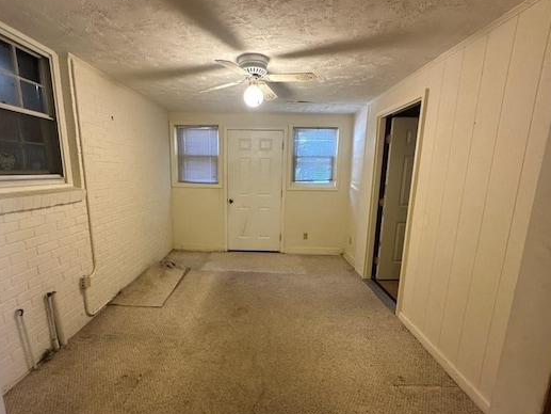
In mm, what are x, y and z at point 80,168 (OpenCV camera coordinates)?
(-1628, -320, 2191)

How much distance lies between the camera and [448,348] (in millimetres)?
1958

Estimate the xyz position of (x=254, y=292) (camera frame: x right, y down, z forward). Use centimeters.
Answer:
(-25, 95, 300)

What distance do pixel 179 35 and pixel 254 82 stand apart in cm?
64

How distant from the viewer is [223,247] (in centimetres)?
450

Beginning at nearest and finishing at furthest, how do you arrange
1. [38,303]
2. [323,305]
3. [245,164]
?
[38,303] → [323,305] → [245,164]

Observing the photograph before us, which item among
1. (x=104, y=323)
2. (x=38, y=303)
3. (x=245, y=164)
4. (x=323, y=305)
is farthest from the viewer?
(x=245, y=164)

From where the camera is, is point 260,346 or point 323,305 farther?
point 323,305

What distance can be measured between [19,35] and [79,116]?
598mm

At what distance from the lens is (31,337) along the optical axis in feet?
5.47

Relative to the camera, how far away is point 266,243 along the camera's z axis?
4544 millimetres

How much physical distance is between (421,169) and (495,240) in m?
0.91

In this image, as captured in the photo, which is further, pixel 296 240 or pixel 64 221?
pixel 296 240

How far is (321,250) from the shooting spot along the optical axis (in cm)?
454

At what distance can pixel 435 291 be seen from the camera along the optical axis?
214cm

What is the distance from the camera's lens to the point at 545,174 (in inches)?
29.9

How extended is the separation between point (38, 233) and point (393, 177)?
3.38 meters

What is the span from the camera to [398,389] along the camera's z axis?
1.74m

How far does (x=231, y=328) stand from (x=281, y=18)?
222cm

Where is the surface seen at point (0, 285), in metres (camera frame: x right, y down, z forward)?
(-1.63, 0.46, 1.48)

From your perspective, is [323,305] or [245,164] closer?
[323,305]

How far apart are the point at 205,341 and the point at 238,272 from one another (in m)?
1.52

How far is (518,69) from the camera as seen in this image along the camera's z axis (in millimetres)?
1565
